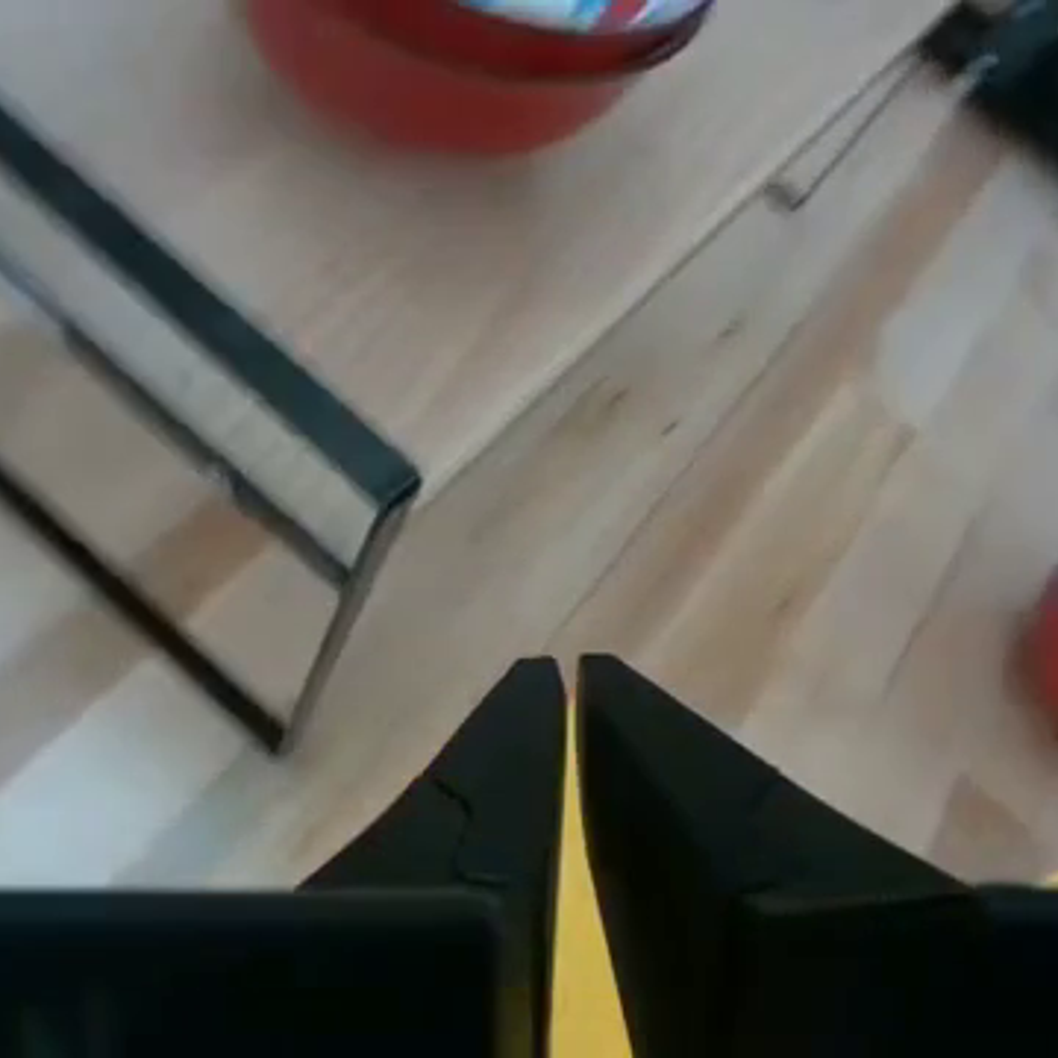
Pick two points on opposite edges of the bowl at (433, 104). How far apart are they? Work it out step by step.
Physical size ≈ 7.1 cm
Edges: (262, 52), (593, 120)
Apparent size = √((593 - 262)² + (120 - 52)²) = 338 px
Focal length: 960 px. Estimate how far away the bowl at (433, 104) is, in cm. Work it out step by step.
Distance = focal length · physical size / apparent size = 960 · 7.1 / 338 = 20.2 cm
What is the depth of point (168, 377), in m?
0.192
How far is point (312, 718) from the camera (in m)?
0.319
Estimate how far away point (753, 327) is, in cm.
46.9
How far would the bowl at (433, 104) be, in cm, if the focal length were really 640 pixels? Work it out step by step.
Distance = focal length · physical size / apparent size = 640 · 7.1 / 338 = 13.4 cm
